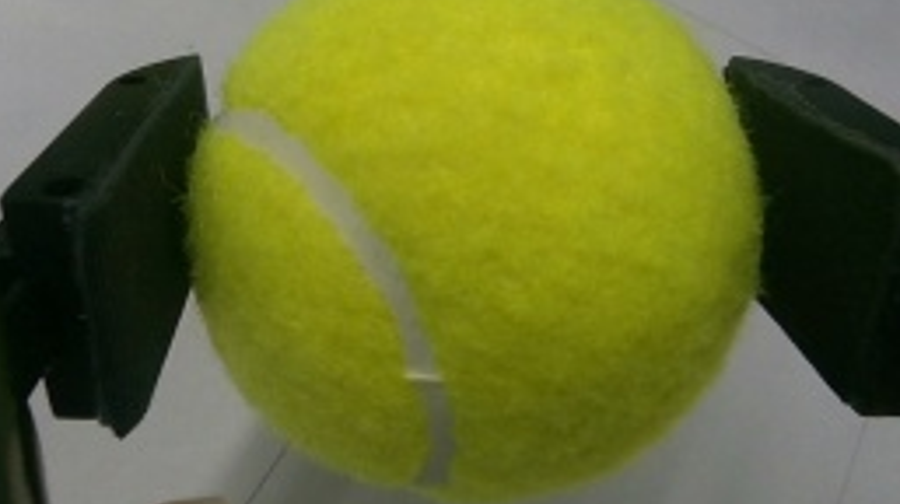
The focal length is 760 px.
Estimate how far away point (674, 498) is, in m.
0.139
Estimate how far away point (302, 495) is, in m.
0.135
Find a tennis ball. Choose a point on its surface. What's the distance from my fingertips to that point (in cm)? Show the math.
Where the fingertips would meet: pixel (446, 142), depth ≈ 10.8 cm
Tennis ball: pixel (471, 204), depth ≈ 7.5 cm
Forward = object depth - fingertip depth = 7.5 - 10.8 = -3.3 cm
Right of the fingertips ≈ 0.1 cm
Down from the fingertips ≈ 0.8 cm
Total distance = √(forward² + right² + down²) = √((-3.3)² + 0.1² + 0.8²) = 3.4 cm
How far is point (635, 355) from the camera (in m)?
0.079
